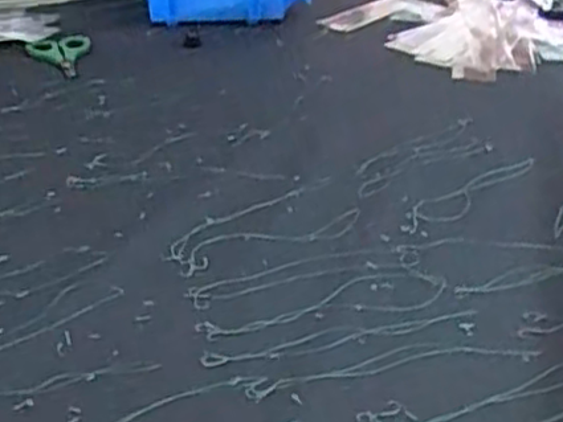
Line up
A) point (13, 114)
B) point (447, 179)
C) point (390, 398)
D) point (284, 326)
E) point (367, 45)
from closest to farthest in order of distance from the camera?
point (390, 398), point (284, 326), point (447, 179), point (13, 114), point (367, 45)

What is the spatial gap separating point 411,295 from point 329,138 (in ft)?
0.68

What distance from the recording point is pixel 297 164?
629mm

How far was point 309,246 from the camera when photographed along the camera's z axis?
0.53m

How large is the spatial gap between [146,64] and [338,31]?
23.3 cm

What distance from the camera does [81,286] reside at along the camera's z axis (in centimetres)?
47.8

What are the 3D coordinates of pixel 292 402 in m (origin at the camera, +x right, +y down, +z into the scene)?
(0.005, 0.094, 0.405)

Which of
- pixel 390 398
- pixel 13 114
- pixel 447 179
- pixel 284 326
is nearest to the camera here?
pixel 390 398

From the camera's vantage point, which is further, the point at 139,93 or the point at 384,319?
the point at 139,93

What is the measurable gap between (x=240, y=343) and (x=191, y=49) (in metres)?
0.47

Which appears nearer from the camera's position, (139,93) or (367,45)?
(139,93)

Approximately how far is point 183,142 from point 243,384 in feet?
0.94

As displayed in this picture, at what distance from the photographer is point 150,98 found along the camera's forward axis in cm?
73.0

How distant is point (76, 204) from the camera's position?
570 mm

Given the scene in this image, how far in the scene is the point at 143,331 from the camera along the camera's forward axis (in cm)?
45.1

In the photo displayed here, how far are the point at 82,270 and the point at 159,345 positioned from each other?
0.08 meters

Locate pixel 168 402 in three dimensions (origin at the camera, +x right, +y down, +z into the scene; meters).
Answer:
(-0.055, 0.094, 0.405)

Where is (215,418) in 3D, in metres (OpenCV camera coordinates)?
(-0.032, 0.099, 0.395)

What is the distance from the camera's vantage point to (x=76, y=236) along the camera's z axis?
530 mm

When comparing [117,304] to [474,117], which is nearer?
[117,304]

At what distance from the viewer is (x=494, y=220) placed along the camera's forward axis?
57.0cm

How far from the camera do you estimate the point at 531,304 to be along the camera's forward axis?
483 mm

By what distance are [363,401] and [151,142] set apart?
317 millimetres
